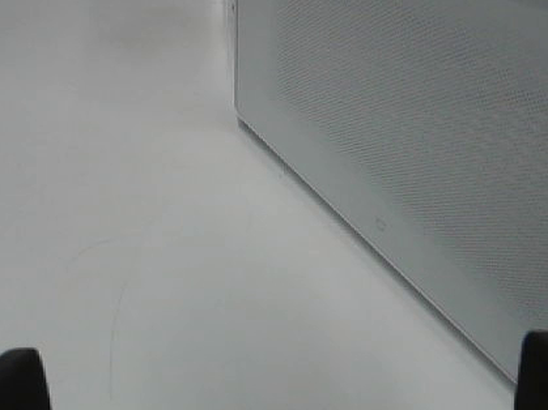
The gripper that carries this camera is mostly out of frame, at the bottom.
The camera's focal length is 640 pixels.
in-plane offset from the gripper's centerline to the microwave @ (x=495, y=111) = 10.7 cm right and 1.8 cm up
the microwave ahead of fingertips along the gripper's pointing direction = 22.0 cm
